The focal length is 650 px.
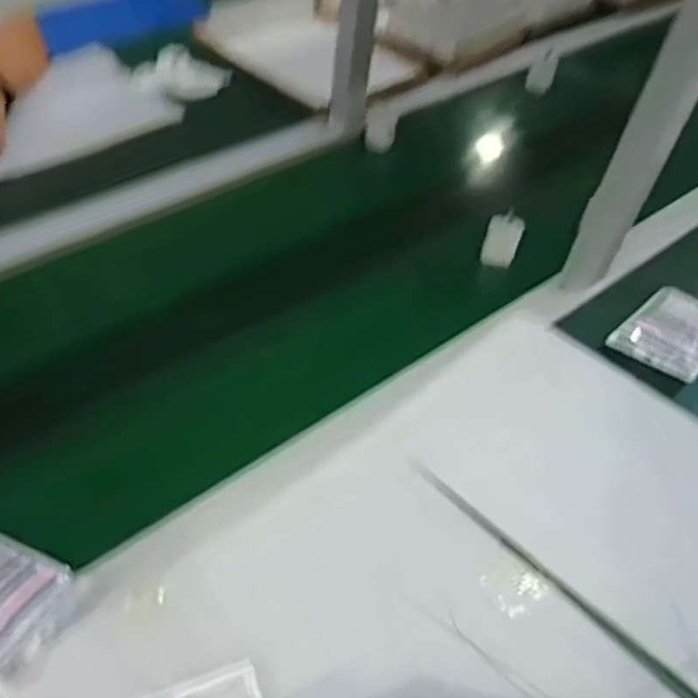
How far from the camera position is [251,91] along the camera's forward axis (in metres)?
1.063

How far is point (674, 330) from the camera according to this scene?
0.761m

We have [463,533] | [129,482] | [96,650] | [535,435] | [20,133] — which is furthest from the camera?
[20,133]

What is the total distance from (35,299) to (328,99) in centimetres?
53.3

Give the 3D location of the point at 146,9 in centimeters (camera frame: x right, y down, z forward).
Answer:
(-34.2, -56.2, 116.2)

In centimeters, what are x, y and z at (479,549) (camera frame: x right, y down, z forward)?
(11.5, 17.9, 56.8)

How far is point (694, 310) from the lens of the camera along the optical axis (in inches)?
30.60

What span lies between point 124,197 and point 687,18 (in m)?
0.722

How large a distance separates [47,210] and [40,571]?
2.054 feet

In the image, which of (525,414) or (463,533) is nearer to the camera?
(463,533)

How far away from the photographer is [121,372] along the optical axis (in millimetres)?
826

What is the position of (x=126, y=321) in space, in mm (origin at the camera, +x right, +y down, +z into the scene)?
(-283, -32, 832)

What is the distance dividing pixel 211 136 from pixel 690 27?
64.9 centimetres

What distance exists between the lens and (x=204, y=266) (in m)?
0.844

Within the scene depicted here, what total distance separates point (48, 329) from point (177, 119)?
0.404 m

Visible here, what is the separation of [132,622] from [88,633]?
3.3 cm

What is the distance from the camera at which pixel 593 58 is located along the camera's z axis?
1398 mm

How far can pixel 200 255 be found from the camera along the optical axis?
2.762 feet

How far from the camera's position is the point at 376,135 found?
1.025 meters

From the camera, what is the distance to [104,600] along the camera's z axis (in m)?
0.494

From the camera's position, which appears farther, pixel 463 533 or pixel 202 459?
pixel 202 459

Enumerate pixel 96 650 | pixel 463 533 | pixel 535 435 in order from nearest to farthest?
pixel 96 650 < pixel 463 533 < pixel 535 435

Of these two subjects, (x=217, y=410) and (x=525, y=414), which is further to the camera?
(x=217, y=410)
